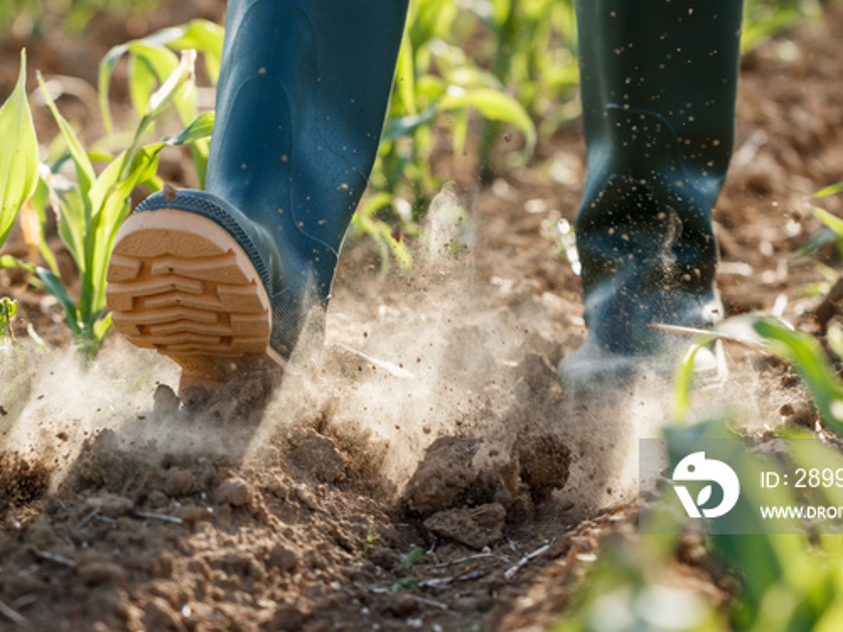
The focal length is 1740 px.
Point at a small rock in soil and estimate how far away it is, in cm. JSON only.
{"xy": [471, 524], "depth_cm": 116.1}
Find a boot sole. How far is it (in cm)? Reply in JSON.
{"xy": [189, 295], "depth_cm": 112.4}
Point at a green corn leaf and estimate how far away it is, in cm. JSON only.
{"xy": [0, 192], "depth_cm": 124.2}
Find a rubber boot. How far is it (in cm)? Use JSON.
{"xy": [651, 123], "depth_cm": 133.7}
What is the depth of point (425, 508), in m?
1.184
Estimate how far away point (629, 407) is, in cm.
128.6
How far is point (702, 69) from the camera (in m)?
1.317
